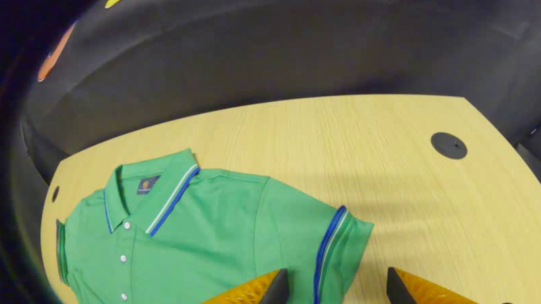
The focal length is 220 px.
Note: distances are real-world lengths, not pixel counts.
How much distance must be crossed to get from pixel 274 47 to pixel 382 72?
0.177 metres

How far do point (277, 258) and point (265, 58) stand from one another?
292mm

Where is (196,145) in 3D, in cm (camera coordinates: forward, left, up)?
(30.4, 10.8, 1.3)

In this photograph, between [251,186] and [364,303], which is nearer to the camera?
[364,303]

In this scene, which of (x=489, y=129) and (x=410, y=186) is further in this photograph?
(x=489, y=129)

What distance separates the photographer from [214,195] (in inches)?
8.69

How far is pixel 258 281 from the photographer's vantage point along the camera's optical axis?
119 mm

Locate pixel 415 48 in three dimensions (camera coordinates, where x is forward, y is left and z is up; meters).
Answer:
(0.253, -0.207, 0.199)

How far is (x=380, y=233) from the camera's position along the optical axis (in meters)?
0.152

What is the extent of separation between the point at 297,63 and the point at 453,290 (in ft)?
1.192

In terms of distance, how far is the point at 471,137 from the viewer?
0.213 meters

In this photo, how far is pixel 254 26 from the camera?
0.260 meters

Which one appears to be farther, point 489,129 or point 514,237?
point 489,129

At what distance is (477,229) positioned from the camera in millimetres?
121

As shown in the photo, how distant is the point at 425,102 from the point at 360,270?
12.72 inches

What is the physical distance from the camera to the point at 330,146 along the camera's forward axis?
248mm

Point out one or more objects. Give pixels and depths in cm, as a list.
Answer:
- blue-edged sleeve (334, 248): 15.4 cm
- table (442, 220): 14.2 cm

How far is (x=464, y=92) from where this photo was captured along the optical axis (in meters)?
0.286
